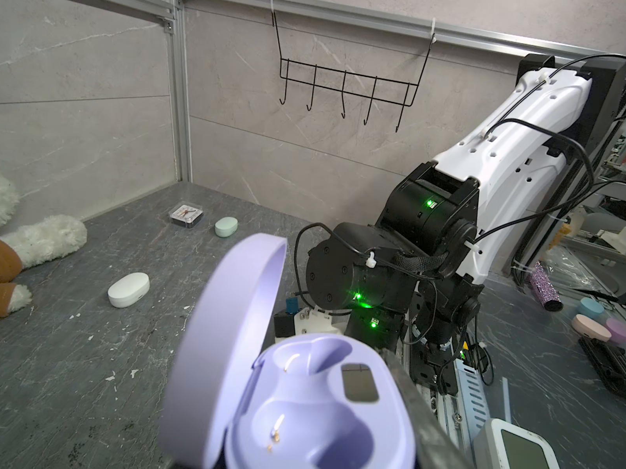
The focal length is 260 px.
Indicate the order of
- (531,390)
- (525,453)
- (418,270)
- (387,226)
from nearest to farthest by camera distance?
(418,270) → (387,226) → (525,453) → (531,390)

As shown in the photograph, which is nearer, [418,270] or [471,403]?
[418,270]

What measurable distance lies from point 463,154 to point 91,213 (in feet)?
2.568

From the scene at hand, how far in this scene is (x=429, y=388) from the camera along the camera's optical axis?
0.405 metres

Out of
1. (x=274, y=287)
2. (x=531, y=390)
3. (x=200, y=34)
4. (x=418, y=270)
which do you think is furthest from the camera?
(x=200, y=34)

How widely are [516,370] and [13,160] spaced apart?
96.1cm

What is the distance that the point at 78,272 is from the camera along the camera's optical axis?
48.1 cm

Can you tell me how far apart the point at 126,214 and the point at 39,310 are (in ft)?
0.919

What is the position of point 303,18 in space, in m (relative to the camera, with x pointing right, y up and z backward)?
(-0.023, 0.476, -0.594)

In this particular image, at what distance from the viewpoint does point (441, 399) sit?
0.393 metres

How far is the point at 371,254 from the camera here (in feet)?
0.700

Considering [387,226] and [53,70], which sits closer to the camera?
[387,226]

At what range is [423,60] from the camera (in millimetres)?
556

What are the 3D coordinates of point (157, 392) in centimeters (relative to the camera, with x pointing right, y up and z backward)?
(-19.5, -18.5, -34.8)

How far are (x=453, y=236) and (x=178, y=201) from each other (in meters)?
0.709

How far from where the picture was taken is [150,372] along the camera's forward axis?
0.365 meters

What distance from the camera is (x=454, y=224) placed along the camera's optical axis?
9.32 inches

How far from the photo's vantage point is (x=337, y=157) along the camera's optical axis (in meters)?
0.717

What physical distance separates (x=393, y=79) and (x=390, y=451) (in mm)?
680

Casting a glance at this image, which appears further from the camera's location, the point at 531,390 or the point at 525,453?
the point at 531,390

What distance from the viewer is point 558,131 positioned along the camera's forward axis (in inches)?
11.31

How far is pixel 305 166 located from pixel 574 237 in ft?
3.368

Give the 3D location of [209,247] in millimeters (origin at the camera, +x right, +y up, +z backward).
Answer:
(-228, -24, -595)
